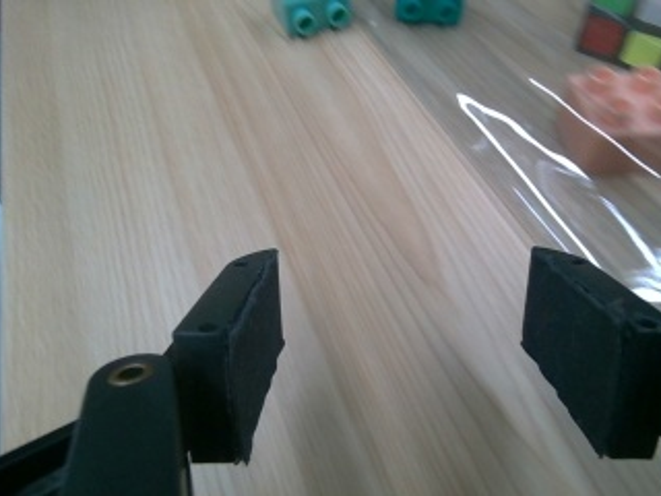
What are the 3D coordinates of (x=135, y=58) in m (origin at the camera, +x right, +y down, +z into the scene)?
(-0.089, -0.087, 0.212)

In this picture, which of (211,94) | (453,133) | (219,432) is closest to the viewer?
(219,432)

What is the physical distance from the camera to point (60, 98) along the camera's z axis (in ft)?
0.653

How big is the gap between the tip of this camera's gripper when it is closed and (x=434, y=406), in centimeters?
3.6

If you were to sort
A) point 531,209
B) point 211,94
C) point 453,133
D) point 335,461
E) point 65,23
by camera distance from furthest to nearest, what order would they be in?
point 65,23 → point 211,94 → point 453,133 → point 531,209 → point 335,461

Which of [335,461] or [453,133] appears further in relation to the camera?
[453,133]

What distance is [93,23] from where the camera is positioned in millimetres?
231

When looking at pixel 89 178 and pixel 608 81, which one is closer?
pixel 608 81

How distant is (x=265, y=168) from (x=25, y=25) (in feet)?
0.541

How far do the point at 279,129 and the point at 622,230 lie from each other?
5.03 inches

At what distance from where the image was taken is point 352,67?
0.647ft

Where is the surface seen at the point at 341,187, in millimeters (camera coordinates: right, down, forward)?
(4, -21, 159)

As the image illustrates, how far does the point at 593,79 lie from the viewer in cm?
14.9

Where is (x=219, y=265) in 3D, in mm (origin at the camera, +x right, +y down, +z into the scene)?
(-34, 6, 145)

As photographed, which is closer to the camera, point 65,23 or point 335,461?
point 335,461

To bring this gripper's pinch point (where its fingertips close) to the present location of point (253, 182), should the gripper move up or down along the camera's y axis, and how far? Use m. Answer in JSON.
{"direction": "up", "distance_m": 0.030}

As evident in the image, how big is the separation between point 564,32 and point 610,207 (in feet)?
0.346

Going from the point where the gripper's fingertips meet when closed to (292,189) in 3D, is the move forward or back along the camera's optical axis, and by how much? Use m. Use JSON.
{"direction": "forward", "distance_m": 0.049}

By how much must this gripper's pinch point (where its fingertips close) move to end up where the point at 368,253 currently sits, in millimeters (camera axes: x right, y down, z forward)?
(-5, -5, 31)

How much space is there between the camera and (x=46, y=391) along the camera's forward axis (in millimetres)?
127

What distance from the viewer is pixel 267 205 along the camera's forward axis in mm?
157

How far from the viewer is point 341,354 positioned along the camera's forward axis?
0.125 metres

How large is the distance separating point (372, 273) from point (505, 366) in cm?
4.6

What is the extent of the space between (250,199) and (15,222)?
8.1 centimetres

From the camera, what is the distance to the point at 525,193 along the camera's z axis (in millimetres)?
151

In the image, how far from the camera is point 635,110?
0.460 feet

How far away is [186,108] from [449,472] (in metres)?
0.164
